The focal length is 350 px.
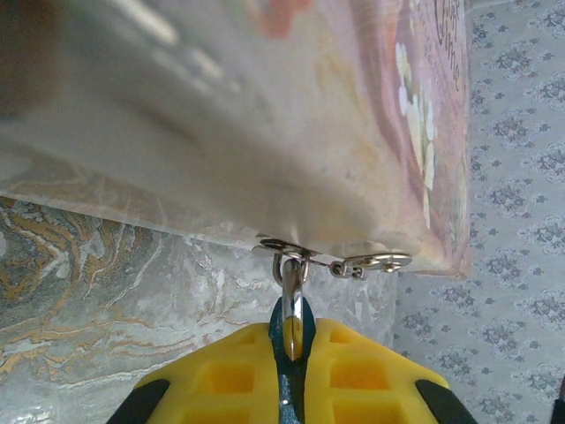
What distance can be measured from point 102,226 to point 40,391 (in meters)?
0.050

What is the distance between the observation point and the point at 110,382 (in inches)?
4.67

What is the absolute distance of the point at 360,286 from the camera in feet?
1.285

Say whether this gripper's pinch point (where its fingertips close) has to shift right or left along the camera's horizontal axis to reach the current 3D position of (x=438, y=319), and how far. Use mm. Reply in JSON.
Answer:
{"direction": "right", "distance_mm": 268}

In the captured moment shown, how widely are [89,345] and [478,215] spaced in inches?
24.53

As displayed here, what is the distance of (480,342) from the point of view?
57.8cm

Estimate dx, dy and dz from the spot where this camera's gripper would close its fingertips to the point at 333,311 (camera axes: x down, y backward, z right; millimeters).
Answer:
(54, -221, 41)

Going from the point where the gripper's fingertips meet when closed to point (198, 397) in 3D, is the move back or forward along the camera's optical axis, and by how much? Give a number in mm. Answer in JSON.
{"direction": "back", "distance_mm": 35}

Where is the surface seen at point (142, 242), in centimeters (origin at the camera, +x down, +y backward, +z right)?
(1.1, -12.8, -5.3)

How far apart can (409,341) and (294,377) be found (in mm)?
633

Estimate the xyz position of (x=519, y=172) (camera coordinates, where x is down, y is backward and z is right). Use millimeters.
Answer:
(-66, -568, 386)

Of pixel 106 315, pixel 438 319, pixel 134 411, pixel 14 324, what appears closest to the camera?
pixel 134 411

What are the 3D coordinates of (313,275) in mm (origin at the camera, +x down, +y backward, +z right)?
(49, -271, 21)

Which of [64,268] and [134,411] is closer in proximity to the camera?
[134,411]

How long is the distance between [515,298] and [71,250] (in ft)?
2.121

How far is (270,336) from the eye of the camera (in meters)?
0.081

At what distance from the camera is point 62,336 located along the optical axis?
0.103 m

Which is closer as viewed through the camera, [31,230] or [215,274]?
[31,230]

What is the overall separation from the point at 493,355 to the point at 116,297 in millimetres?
638

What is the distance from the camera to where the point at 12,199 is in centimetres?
8.9

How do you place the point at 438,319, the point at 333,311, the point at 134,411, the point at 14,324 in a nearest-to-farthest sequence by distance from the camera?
the point at 134,411 → the point at 14,324 → the point at 333,311 → the point at 438,319

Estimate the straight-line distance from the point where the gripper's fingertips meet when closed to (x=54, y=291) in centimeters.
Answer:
7.1

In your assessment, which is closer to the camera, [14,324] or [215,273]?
[14,324]

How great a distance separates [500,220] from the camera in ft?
1.894

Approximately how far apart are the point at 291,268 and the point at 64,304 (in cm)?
7.3

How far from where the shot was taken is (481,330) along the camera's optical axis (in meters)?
0.579

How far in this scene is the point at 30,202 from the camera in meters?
0.093
